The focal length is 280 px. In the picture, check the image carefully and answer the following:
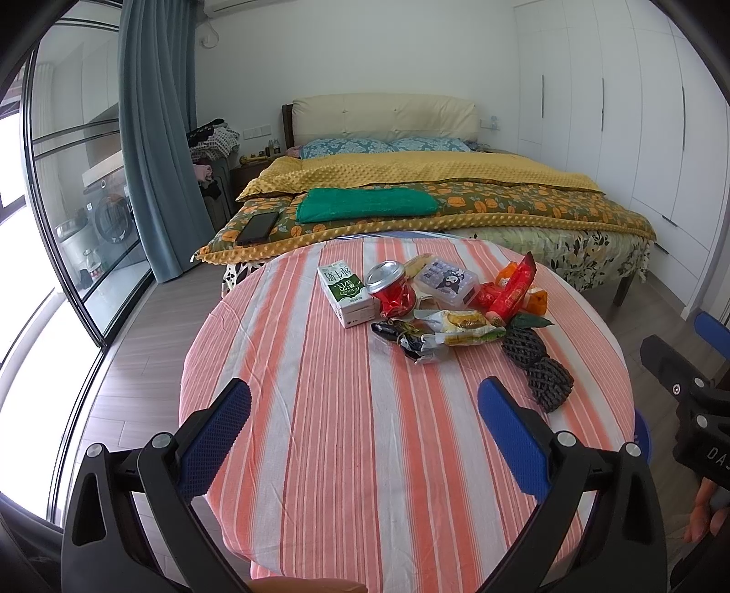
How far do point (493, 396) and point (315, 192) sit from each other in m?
0.778

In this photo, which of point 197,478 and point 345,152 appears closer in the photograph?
point 197,478

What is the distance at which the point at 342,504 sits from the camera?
199 mm

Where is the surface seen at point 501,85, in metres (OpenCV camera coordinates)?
(1.411, -2.268, 1.935)

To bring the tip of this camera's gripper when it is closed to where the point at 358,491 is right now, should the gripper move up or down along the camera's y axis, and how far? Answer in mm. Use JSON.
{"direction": "down", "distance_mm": 130}

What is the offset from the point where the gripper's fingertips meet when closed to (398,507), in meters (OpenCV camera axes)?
(0.029, 0.140, 0.065)

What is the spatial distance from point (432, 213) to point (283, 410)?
1.862ft

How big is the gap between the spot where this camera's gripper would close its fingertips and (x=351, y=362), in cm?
20.8

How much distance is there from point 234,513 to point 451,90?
3022 mm

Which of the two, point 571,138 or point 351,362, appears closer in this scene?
point 351,362

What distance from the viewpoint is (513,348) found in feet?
1.003

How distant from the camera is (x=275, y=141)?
210.2 cm

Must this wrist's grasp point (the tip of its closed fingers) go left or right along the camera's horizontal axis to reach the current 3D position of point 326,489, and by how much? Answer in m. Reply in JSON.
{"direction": "left", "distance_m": 0.034}

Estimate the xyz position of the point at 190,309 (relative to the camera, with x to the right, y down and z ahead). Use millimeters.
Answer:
(-873, 21, 1215)

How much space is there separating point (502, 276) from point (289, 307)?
359mm

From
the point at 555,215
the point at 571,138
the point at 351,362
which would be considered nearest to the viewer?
the point at 351,362

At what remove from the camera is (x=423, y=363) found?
12.91 inches

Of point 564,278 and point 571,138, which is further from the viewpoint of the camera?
point 571,138

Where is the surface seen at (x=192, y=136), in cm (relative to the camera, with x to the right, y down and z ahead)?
(-137.6, -135.8, 162.6)

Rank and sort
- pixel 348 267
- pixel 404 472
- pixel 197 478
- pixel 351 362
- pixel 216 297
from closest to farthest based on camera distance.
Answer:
pixel 197 478
pixel 404 472
pixel 351 362
pixel 348 267
pixel 216 297

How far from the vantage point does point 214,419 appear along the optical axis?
8.1cm

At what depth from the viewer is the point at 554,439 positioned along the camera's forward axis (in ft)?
0.212

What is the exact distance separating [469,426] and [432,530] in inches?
4.54

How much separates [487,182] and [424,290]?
35.55 inches

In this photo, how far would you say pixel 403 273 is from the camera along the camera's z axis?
0.352m

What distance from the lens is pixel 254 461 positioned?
230 mm

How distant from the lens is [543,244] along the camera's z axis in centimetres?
71.2
